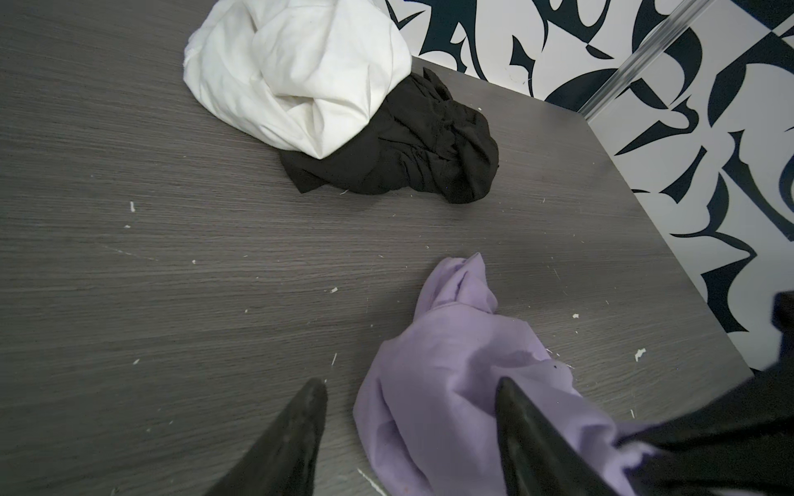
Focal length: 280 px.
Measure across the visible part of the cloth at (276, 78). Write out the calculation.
Actual span ≈ 23.8 cm
Endpoints: (184, 78), (402, 78)
Span in the image = 402 − 184 = 218 px
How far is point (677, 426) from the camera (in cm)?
10.9
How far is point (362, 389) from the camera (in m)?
0.205
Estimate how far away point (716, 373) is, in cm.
42.5
